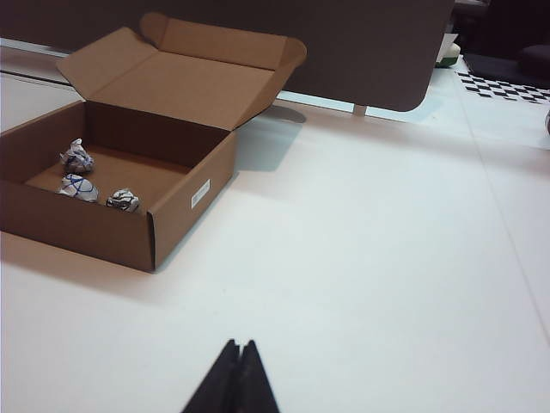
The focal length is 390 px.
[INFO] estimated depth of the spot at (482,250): 414 mm
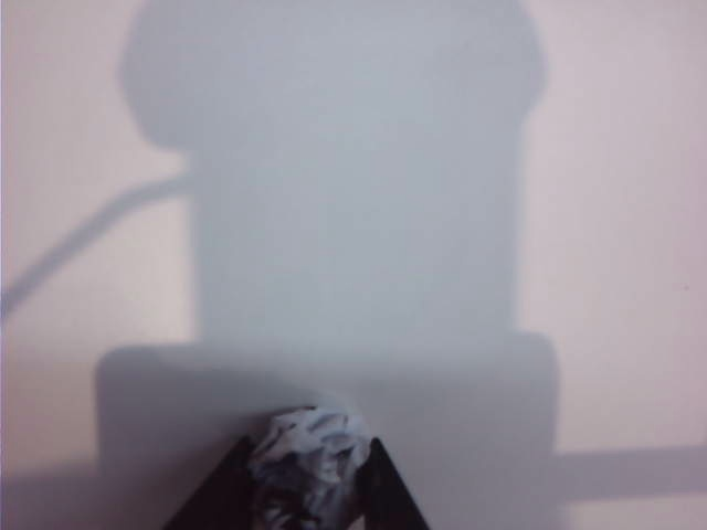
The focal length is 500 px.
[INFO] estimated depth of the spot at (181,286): 104 mm
